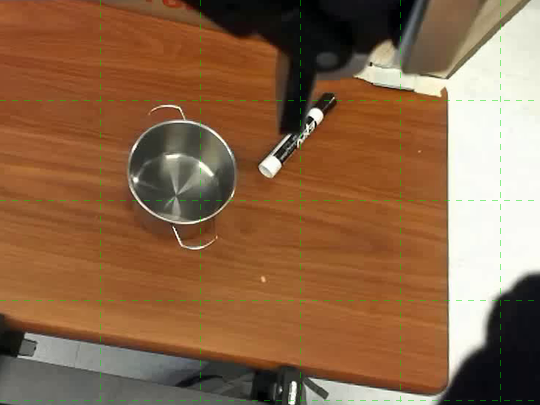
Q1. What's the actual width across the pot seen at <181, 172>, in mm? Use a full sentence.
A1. To grasp the pot seen at <181, 172>, the gripper must open about 101 mm.

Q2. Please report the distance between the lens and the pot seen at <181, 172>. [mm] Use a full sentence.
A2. The depth of the pot seen at <181, 172> is 519 mm.

